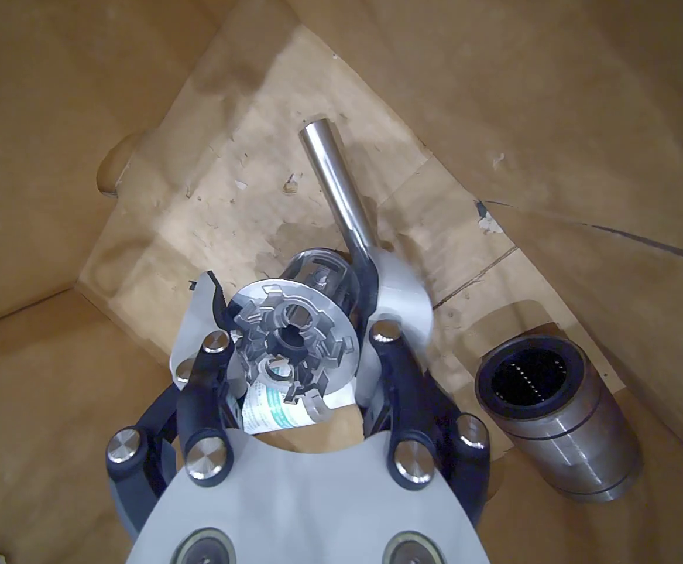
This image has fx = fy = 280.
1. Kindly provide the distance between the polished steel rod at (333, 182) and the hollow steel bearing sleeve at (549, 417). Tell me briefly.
Estimated: 13.7 cm.
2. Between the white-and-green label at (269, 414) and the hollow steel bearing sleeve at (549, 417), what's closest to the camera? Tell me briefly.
It's the hollow steel bearing sleeve.
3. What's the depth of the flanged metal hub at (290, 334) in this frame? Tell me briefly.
Around 11.2 cm.
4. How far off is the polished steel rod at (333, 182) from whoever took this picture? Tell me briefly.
Roughly 12.1 cm from the viewpoint.
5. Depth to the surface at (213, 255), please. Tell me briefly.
I'd say 15.8 cm.
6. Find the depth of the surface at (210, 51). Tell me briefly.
I'd say 11.8 cm.
